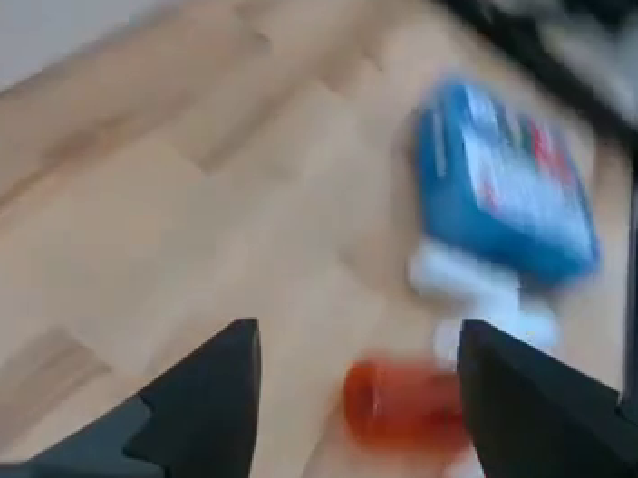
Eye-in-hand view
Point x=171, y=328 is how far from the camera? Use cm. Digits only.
28.8
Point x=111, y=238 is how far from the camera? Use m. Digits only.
0.295
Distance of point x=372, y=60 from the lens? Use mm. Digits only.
536
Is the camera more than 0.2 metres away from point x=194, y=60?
Yes.
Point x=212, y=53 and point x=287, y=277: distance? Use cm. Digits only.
17.8
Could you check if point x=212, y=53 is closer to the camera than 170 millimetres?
No.
